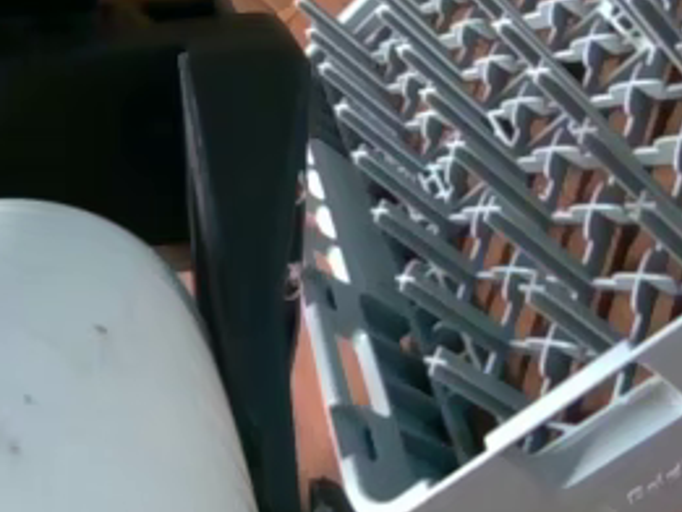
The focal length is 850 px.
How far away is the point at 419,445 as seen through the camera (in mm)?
415

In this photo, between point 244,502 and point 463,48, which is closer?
point 244,502

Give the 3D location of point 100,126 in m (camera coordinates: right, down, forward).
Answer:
(-0.039, -0.021, 0.135)

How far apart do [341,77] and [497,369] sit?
0.253m

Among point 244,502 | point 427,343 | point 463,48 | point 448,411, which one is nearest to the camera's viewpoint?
point 244,502

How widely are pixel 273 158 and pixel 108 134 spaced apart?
3.1 cm

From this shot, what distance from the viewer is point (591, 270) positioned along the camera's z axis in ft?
1.425

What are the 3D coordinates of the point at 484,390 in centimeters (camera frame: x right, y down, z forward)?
(7.0, 6.7, 43.0)

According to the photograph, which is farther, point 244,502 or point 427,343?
point 427,343

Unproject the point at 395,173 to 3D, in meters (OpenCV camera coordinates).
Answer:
(0.032, -0.050, 0.522)

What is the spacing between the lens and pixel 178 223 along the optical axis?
0.483ft

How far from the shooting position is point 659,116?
0.461 metres

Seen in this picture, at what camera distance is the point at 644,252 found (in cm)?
42.7

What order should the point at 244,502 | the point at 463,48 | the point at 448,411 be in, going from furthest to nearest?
the point at 463,48, the point at 448,411, the point at 244,502

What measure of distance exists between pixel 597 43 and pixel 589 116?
64 mm

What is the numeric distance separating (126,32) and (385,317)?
1.190 ft

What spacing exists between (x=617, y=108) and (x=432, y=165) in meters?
0.123

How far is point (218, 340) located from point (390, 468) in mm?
291

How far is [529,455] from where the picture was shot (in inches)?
13.04

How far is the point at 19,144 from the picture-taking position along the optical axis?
133 mm

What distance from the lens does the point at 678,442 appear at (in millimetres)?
333

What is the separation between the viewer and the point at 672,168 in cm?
44.0

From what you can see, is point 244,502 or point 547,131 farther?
point 547,131
